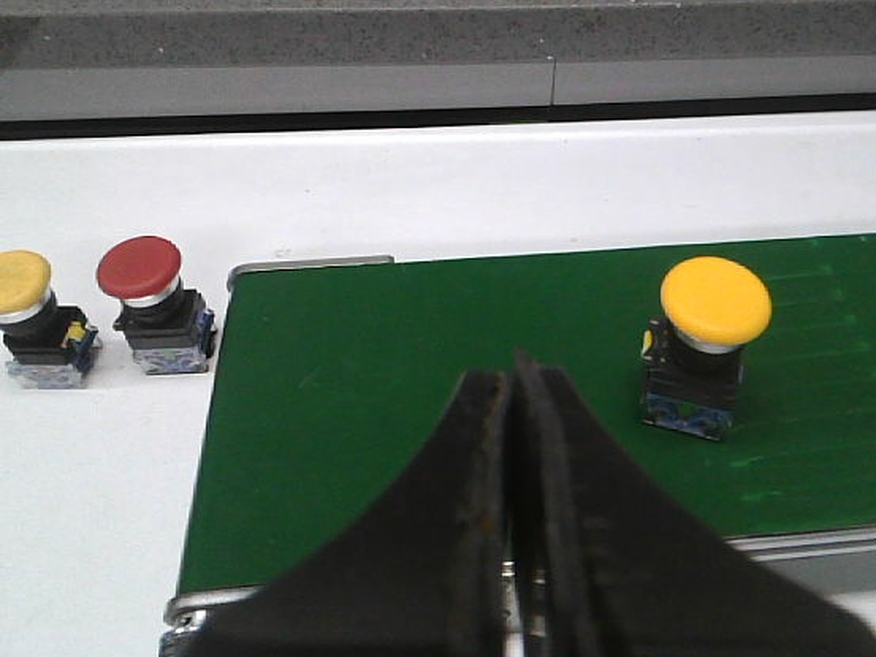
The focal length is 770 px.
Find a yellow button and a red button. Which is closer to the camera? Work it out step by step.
Yellow button: at (716, 300), depth ~ 29.0 cm
Red button: at (138, 268), depth ~ 36.8 cm
Comparison: 29.0 < 36.8
Closer: yellow button
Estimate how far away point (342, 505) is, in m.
0.300
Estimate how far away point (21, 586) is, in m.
0.338
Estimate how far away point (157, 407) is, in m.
0.401
